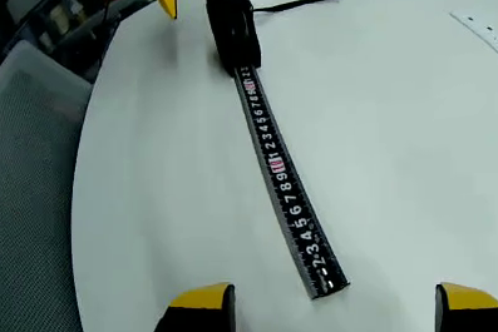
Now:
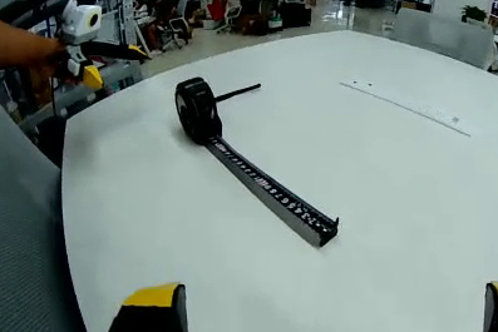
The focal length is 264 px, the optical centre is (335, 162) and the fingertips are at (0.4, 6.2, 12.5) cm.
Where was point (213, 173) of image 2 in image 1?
[230, 113]
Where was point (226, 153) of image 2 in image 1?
[250, 93]
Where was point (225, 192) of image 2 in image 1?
[236, 140]
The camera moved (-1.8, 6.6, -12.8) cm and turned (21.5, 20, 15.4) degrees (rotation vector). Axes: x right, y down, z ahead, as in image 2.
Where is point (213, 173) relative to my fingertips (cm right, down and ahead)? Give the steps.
Match in image 1: (230, 113)
Lens distortion: small
With the camera's turn undone = (230, 113) rotated by (-21.5, -20, -15.4) degrees = (98, 267)
Shift in x = 98 - 213 = -115 px
Pixels from centre = 98 - 335 = -237 px
Depth = (focal length · move right - pixels from centre · move ahead) / shift = (264 · (-1.8) - (-237) · (-12.8)) / (-115) = (-475.2 - 3033.6) / (-115) = -3508.8 / (-115) = 30.5 cm
Right of the camera ≈ -15.1 cm
Down from the camera ≈ 1.4 cm
From the fingertips = (right, down, depth) - fingertips = (-15.1, 1.4, 30.5) - (0.4, 6.2, 12.5) = (-15.5, -4.8, 18.0) cm
If I closed now, would that point be between the fingertips? no
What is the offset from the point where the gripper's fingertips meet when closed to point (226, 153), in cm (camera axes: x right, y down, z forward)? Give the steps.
Match in image 1: (250, 93)
Lens distortion: small
With the camera's turn undone = (250, 93) rotated by (-21.5, -20, -15.4) degrees = (127, 234)
Shift in x = 127 - 226 = -99 px
Pixels from centre = 127 - 335 = -208 px
Depth = (focal length · move right - pixels from centre · move ahead) / shift = (264 · (-1.8) - (-208) · (-12.8)) / (-99) = (-475.2 - 2662.4) / (-99) = -3137.6 / (-99) = 31.7 cm
Right of the camera ≈ -13.9 cm
Down from the camera ≈ -1.1 cm
From the fingertips = (right, down, depth) - fingertips = (-13.9, -1.1, 31.7) - (0.4, 6.2, 12.5) = (-14.3, -7.3, 19.2) cm
If I closed now, would that point be between the fingertips? no
